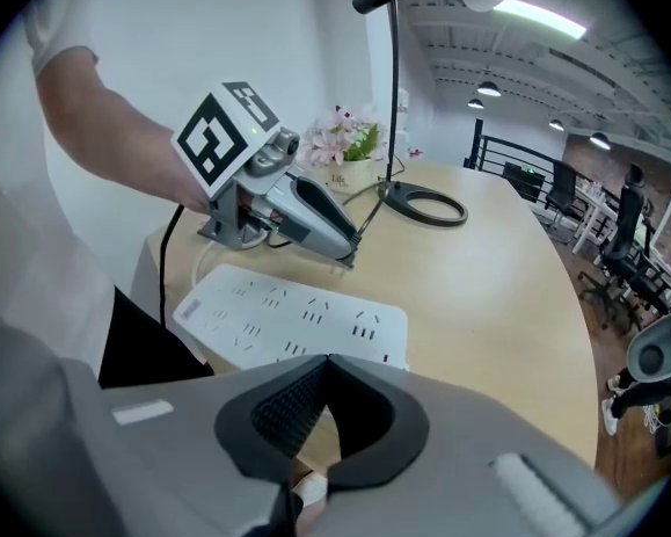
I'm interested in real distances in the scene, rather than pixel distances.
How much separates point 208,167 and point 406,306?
0.222 m

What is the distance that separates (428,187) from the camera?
41.5 centimetres

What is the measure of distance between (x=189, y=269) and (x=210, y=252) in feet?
0.166

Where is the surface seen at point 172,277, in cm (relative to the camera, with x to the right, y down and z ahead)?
(-29.8, 1.6, 24.7)

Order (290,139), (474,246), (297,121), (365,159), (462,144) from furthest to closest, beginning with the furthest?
(462,144)
(297,121)
(365,159)
(474,246)
(290,139)

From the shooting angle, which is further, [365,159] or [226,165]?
[365,159]

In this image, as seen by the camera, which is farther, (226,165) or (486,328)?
(486,328)

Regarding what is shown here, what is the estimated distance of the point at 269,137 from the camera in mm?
122

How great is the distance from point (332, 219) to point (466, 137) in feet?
16.199

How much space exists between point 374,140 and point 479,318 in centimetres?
33.1

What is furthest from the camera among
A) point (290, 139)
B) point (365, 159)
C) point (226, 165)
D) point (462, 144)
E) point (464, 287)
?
point (462, 144)

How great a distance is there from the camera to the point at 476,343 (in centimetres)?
13.5

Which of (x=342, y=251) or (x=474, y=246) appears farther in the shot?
(x=474, y=246)

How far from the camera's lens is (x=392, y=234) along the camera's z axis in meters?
0.268

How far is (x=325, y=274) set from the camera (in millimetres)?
217

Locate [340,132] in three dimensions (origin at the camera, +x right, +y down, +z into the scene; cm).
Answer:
(1.0, -23.8, 26.4)

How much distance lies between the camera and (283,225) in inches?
6.14

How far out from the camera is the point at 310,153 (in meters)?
0.313

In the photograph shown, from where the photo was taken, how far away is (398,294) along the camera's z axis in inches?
7.37

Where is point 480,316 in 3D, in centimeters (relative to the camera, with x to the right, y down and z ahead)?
(15.6, 5.0, 15.5)

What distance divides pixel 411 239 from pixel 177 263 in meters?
0.434

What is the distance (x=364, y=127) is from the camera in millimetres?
263

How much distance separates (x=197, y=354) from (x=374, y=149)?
0.427 meters
